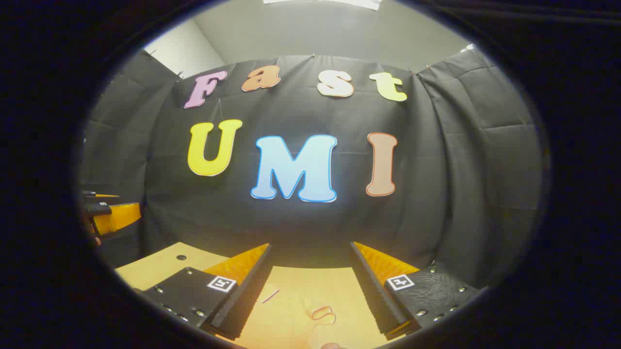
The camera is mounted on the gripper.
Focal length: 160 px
Q: I need the actual distance from the surface at column 368, row 163 to the surface at column 336, row 262, not the on-screen one. Report lengths in cm.
A: 52.9
Q: Depth of the surface at column 422, row 136 from the viewer in cm?
A: 65.5
Q: How far does the surface at column 257, row 84 sit from the surface at column 351, row 232 in cm?
A: 107.2
